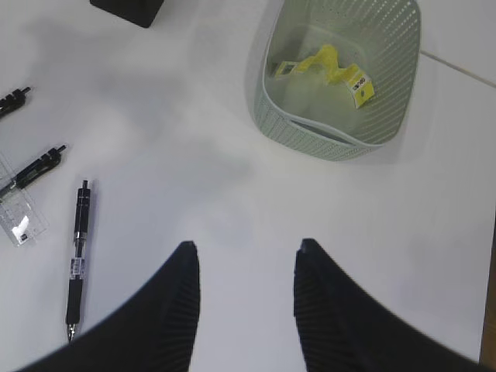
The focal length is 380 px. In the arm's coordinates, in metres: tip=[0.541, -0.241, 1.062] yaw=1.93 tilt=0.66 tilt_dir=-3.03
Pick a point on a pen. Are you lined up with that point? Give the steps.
Pen: pixel (73, 315)
Spot straight below the gripper: (190, 253)
Error right in the image ≈ -0.103 m
Error up in the image ≈ -0.052 m
Image right, in the arm's axes = (cos(yaw), sin(yaw)) = (cos(1.93), sin(1.93)) = (-0.352, 0.936)
Image up, in the arm's axes = (-sin(yaw), cos(yaw)) = (-0.936, -0.352)
Move = error right × image right + error up × image up = -0.103 × (-0.352, 0.936) + (-0.052) × (-0.936, -0.352) = (0.085, -0.078) m
Goal = tip + move = (0.541, -0.241) + (0.085, -0.078) = (0.626, -0.319) m
Distance to move = √(0.085² + (-0.078)²) = 0.115 m
Lined up (within 0.02 m)? 0.115 ≥ 0.02, so no
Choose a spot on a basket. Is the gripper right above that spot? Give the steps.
Basket: pixel (374, 34)
Spot straight below the gripper: (190, 253)
Error right in the image ≈ 0.224 m
Error up in the image ≈ 0.267 m
Image right, in the arm's axes = (cos(yaw), sin(yaw)) = (cos(1.93), sin(1.93)) = (-0.352, 0.936)
Image up, in the arm's axes = (-sin(yaw), cos(yaw)) = (-0.936, -0.352)
Move = error right × image right + error up × image up = 0.224 × (-0.352, 0.936) + 0.267 × (-0.936, -0.352) = (-0.329, 0.116) m
Goal = tip + move = (0.541, -0.241) + (-0.329, 0.116) = (0.212, -0.125) m
Distance to move = √((-0.329)² + 0.116²) = 0.349 m
Lined up (within 0.02 m)? 0.349 ≥ 0.02, so no
